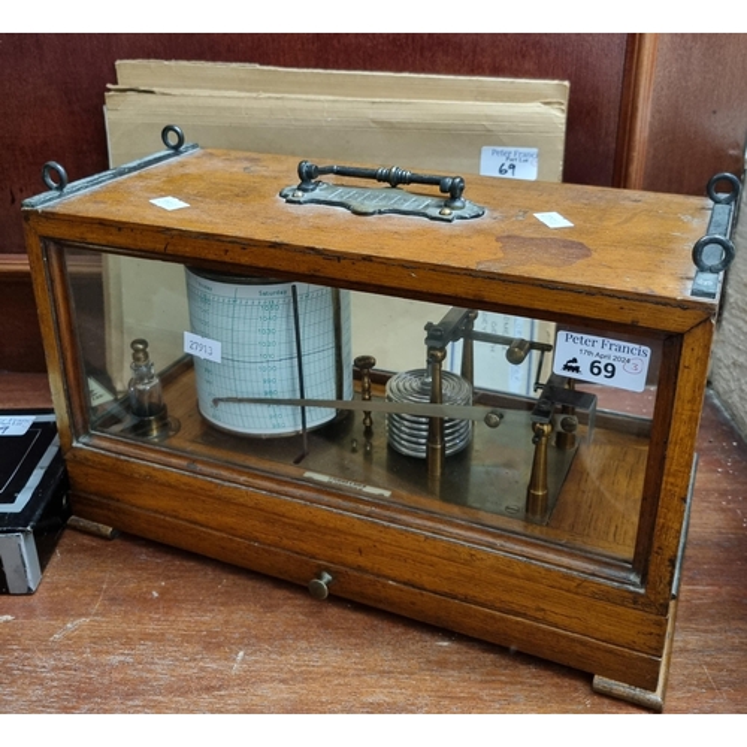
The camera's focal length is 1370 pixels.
> i need the depth for the graph paper on drum
Don't use digits.
Seventy-two centimetres.
> Taking depth into account, what's the distance between the spot at pixel [616, 79] and the glass side panel at [375, 398]? Don't use digits.
Twenty-seven centimetres.
> So how far is the wooden case at [347, 465] from the graph paper on drum at [269, 350]? Don't use digits.
Seven centimetres.
> Tell me which of the case foot at [93, 528] and the case lid is more distant from the lens.
The case foot.
> What depth does the camera see the wooden case at? Don't use digits.
Seventy-three centimetres.
